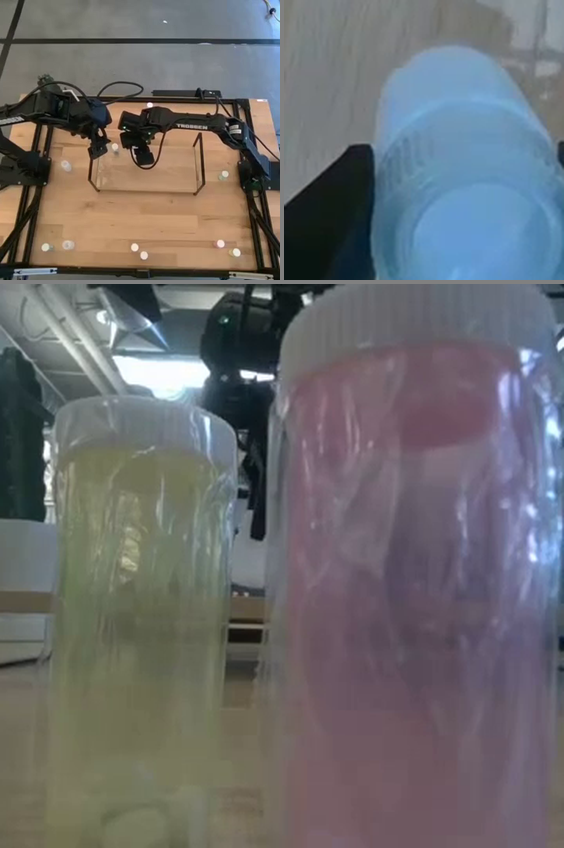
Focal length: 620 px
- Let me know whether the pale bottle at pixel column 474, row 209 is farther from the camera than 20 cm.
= no
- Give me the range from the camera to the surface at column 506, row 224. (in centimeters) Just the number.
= 8.6
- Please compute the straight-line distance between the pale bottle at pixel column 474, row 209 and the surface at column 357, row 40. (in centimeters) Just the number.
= 8.7
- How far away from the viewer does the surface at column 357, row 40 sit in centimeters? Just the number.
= 16.1
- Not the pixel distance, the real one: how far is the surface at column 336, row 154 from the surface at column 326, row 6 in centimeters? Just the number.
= 3.9
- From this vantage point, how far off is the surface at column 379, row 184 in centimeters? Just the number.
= 9.2
